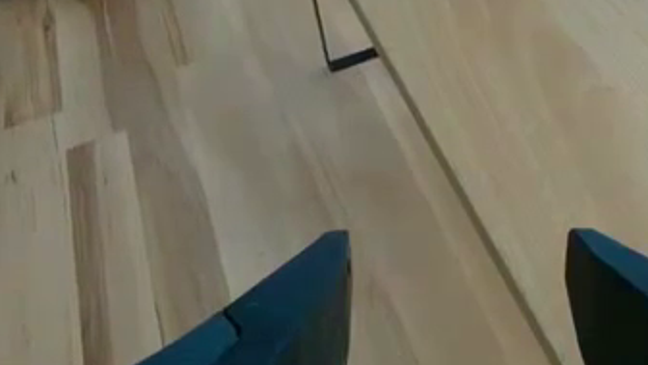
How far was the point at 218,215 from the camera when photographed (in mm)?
422

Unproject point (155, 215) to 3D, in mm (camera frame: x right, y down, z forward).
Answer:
(-108, 21, 431)

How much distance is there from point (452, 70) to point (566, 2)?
6.8 cm

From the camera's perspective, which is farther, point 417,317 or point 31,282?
point 31,282

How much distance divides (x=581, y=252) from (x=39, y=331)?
0.373 metres

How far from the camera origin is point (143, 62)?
1.700ft

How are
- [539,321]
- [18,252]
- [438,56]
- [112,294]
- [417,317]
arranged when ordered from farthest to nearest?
[18,252], [112,294], [417,317], [438,56], [539,321]

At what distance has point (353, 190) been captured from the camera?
41.5cm

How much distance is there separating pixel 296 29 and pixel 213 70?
0.243 ft

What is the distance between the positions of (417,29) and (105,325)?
0.830 ft

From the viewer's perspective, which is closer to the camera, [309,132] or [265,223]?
[265,223]

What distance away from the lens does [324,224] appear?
1.327ft

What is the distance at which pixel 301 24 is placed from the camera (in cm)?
51.6

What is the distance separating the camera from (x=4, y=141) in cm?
49.0

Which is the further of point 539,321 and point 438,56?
point 438,56

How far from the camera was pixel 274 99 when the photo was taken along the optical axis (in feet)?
1.551

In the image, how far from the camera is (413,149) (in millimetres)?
425

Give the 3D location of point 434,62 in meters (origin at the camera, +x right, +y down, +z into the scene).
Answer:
(0.049, -0.053, 0.269)

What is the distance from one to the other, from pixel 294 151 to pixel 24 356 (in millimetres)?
200

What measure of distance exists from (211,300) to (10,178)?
186 mm

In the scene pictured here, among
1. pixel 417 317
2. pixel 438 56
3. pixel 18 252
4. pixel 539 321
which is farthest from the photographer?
pixel 18 252

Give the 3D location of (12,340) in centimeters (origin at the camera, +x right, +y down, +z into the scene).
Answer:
(-17.8, 9.1, 39.5)

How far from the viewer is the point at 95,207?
44.2 centimetres
